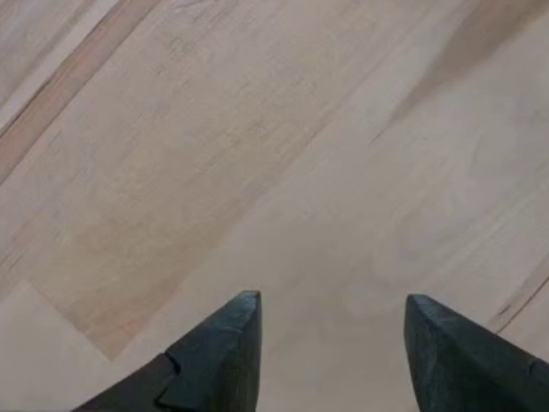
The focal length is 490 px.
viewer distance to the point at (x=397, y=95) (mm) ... 175
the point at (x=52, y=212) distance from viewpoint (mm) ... 180
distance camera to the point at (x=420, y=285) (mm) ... 167
